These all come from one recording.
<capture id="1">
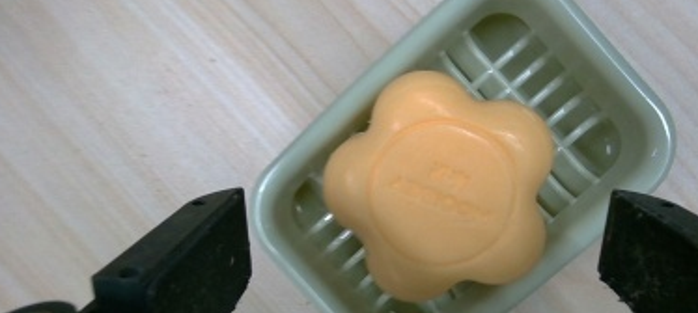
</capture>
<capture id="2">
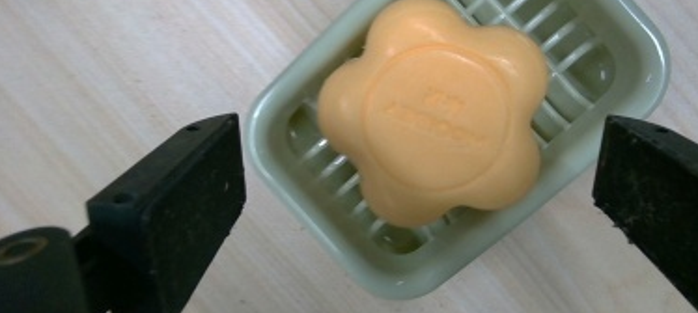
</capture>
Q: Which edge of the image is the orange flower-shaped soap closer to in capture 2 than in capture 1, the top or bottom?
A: top
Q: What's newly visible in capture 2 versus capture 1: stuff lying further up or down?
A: down
